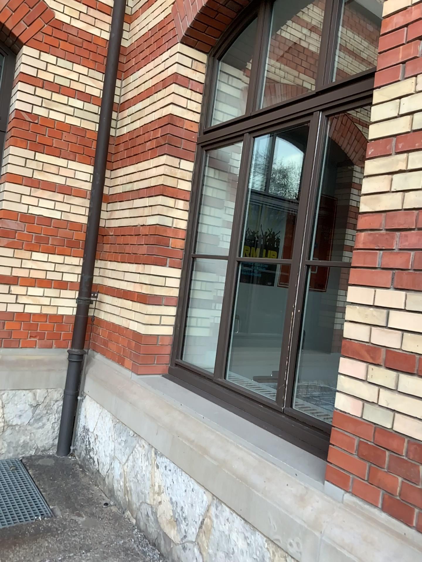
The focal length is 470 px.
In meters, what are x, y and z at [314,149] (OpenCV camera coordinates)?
(0.54, -0.66, 2.44)

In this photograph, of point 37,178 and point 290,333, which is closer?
point 290,333

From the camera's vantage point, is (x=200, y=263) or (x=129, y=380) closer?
(x=129, y=380)

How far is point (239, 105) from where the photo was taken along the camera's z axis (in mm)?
3611

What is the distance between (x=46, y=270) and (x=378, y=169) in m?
2.82

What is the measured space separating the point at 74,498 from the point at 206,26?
3305mm

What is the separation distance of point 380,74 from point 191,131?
169cm

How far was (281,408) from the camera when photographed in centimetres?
245

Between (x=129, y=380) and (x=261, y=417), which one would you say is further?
(x=129, y=380)

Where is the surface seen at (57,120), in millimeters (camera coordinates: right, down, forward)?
(-1237, -1247, 3781)

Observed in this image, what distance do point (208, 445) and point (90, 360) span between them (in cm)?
169

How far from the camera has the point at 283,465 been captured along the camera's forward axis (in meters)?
2.01

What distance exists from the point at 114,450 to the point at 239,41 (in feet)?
9.86

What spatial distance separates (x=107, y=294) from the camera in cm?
373

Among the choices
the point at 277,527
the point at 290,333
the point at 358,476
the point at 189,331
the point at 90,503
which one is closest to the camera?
the point at 358,476

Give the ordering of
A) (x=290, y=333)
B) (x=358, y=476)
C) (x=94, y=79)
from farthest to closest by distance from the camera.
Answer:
(x=94, y=79), (x=290, y=333), (x=358, y=476)

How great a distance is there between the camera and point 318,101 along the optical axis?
7.96ft

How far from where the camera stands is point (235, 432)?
237 cm

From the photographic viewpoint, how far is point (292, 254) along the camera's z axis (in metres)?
2.49

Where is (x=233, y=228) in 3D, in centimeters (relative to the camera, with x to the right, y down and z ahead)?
(14, -29, 293)

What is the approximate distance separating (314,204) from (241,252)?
59cm

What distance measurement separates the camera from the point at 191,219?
3.41m

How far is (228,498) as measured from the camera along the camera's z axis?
217 centimetres
